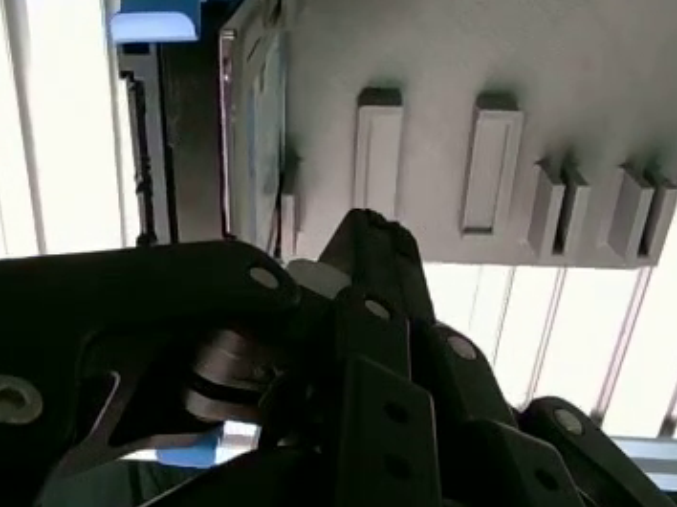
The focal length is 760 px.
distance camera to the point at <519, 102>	31.2 centimetres
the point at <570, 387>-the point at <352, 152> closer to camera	The point at <352, 152>
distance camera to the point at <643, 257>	31.9 centimetres
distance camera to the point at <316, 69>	30.5 centimetres
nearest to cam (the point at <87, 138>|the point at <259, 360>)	The point at <259, 360>
